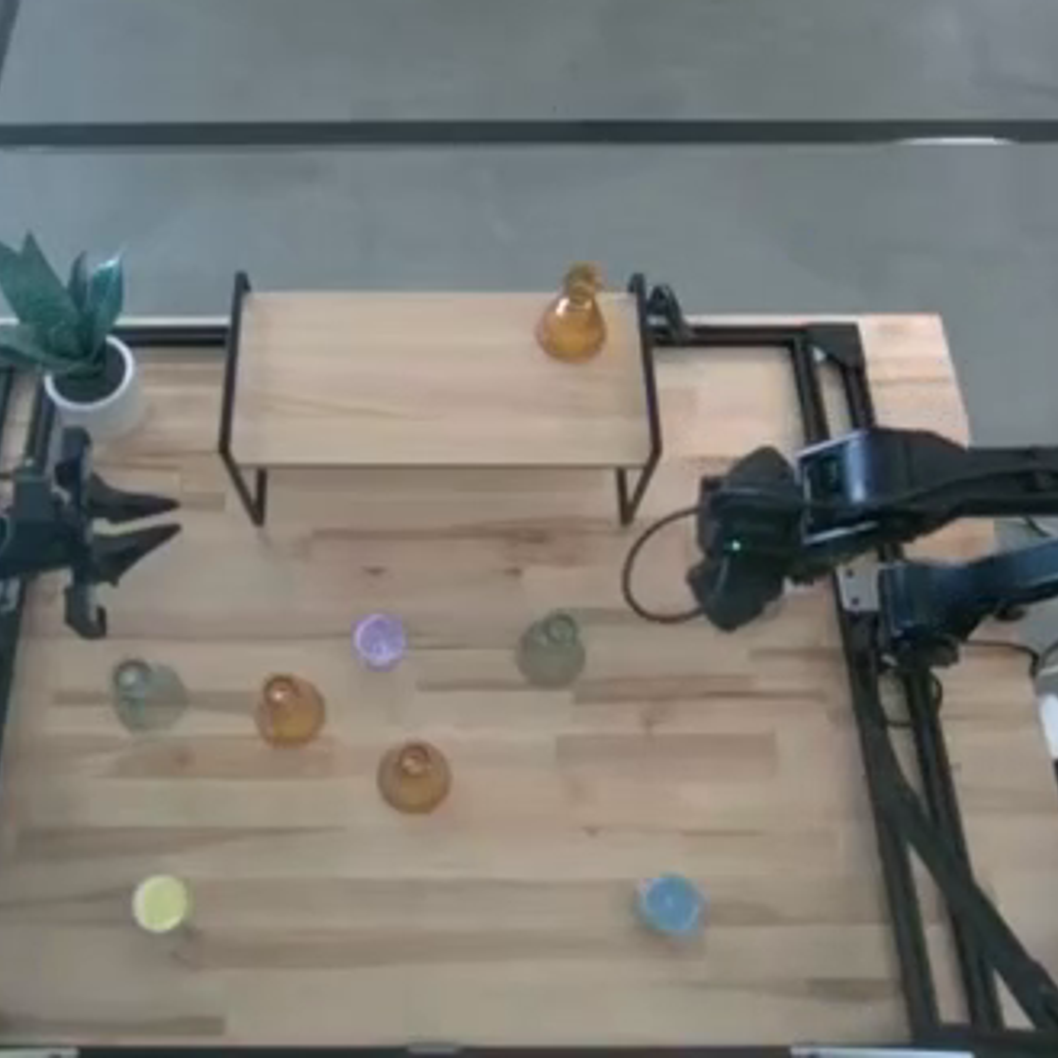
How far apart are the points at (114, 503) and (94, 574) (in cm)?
6.5
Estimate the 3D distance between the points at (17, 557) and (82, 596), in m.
0.08
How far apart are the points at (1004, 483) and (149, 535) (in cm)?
65.5
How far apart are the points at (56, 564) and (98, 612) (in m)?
0.06
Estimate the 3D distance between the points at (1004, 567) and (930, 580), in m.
0.06
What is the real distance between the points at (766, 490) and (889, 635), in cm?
27.2
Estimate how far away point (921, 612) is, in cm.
89.1
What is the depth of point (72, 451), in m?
0.90
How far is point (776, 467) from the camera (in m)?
0.86
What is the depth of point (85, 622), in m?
0.83
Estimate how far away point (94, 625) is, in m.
0.85
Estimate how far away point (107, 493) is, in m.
0.89
